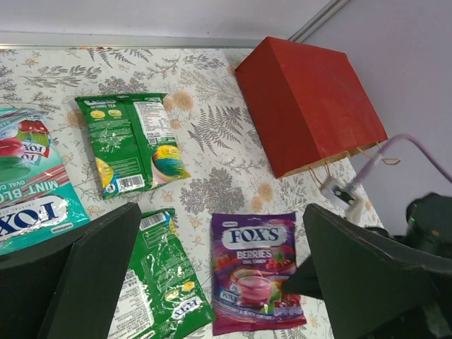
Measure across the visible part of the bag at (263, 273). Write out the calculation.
Actual span ≈ 11.6 cm
Opposite edges: (213, 274), (292, 273)
Apparent span = √((292 - 213)² + (274 - 273)²) = 79 px
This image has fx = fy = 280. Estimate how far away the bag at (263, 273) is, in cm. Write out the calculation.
Depth = focal length · actual span / apparent span = 280 · 11.6 / 79 = 41.1 cm
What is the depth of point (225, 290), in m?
0.40
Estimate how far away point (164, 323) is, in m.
0.34
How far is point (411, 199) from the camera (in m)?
0.79
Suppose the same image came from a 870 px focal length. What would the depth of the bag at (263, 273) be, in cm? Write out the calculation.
Depth = focal length · actual span / apparent span = 870 · 11.6 / 79 = 127.7 cm
